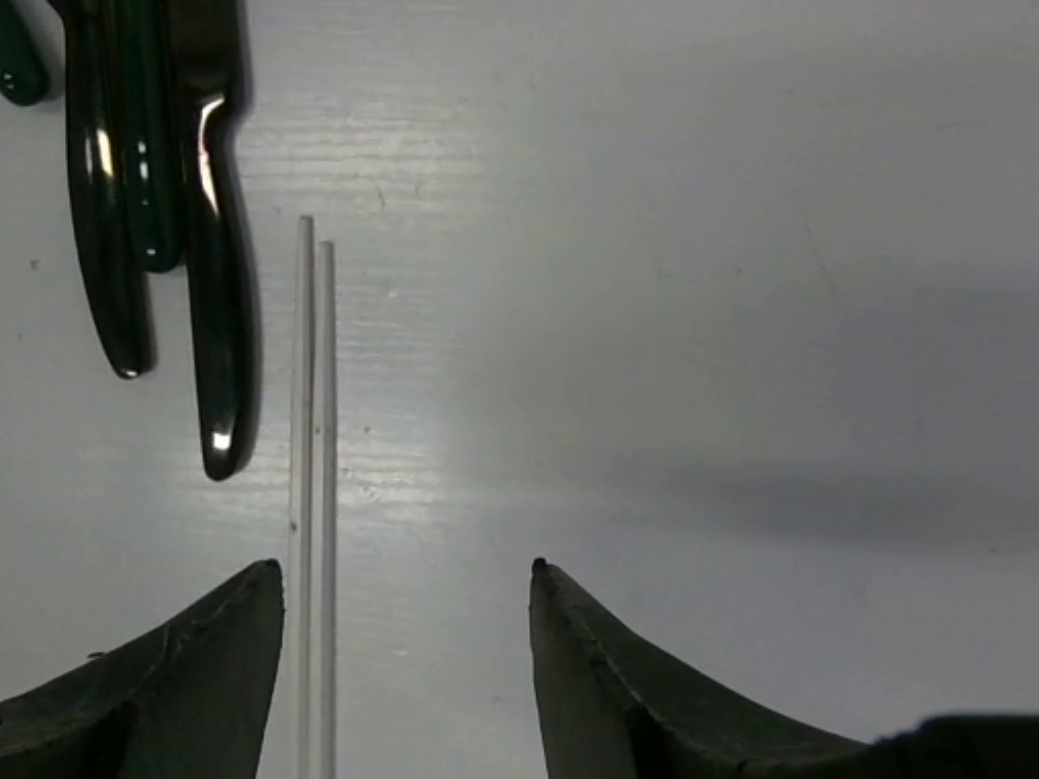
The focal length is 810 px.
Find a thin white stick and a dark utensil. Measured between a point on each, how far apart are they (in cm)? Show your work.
Thin white stick: at (303, 342), depth ~ 22.2 cm
Dark utensil: at (203, 25), depth ~ 20.1 cm
Gap in the image plane ~ 8.0 cm
Depth gap = 22.2 - 20.1 = 2.1 cm
Distance = sqrt(gap in the image plane**2 + depth gap**2) = sqrt(8.0**2 + 2.1**2) = 8.3 cm
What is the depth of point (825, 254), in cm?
19.2
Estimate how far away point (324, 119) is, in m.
0.207
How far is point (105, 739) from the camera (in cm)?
7.2
